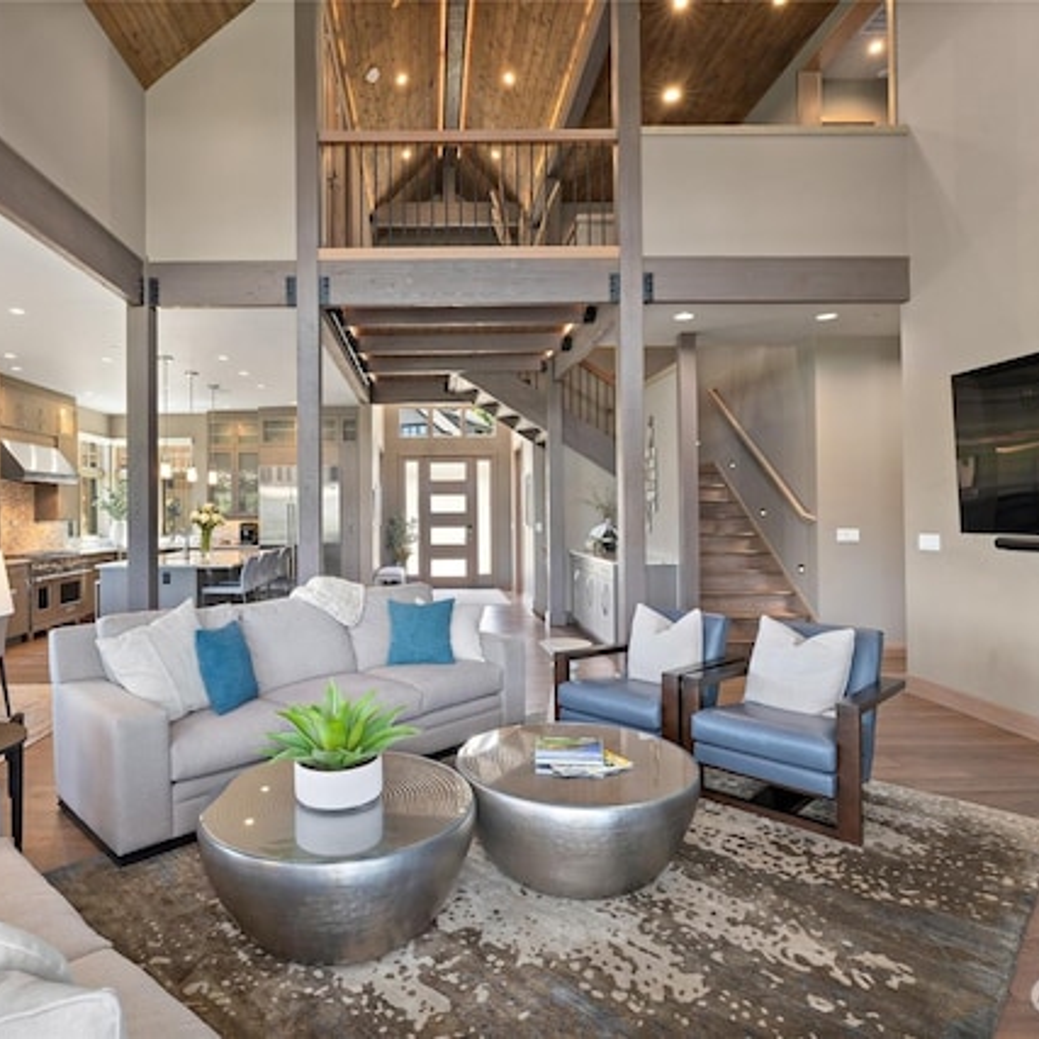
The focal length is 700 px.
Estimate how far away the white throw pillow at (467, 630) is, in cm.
414.1
